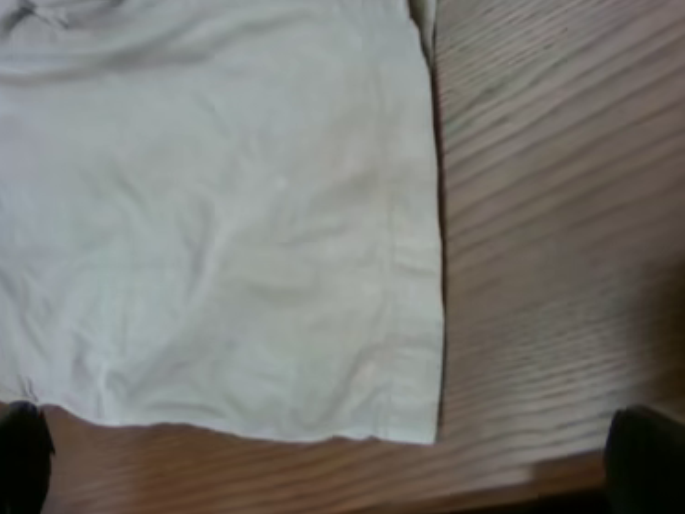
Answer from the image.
The forward offset of the beige cloth seen at (x=122, y=125) from the gripper's fingertips along the approach axis is 28.9 centimeters.
Seen from the wrist camera, the beige cloth seen at (x=122, y=125) is offset from the fingertips by 13.0 centimeters left.
